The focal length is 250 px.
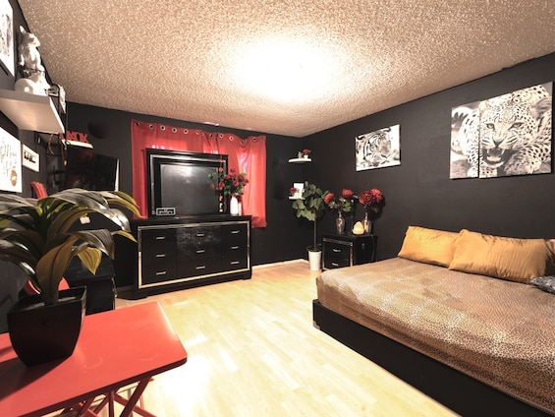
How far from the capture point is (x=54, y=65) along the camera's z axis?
7.85 ft

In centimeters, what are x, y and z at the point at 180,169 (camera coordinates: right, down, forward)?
(-149, -60, 395)

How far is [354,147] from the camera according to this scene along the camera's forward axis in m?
4.13

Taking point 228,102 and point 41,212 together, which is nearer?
point 41,212

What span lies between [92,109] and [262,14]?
2.91 m

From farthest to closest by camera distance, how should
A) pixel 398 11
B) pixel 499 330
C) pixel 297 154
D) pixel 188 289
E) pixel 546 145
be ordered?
pixel 297 154 > pixel 188 289 > pixel 546 145 > pixel 398 11 > pixel 499 330

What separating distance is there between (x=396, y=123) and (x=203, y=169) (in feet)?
9.72

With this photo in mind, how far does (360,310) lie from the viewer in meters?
1.99

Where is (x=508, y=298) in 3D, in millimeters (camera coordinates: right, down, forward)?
(1626, 633, 1748)

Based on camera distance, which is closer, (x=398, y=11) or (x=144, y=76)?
(x=398, y=11)

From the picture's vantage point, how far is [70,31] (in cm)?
193

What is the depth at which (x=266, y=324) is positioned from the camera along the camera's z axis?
8.30 ft

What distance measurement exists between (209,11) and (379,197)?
116 inches

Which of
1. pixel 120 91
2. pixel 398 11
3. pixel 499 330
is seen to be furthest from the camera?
pixel 120 91

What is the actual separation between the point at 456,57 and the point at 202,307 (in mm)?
3604

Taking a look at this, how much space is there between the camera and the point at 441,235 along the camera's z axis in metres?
2.79

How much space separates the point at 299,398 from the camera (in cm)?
158

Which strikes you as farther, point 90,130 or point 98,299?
point 90,130

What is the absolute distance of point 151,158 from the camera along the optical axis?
3740mm

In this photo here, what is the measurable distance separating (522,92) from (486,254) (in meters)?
1.56

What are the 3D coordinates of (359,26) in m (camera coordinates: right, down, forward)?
(0.60, -1.33, 1.85)

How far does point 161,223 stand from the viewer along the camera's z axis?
134 inches

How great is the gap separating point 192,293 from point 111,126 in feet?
8.37
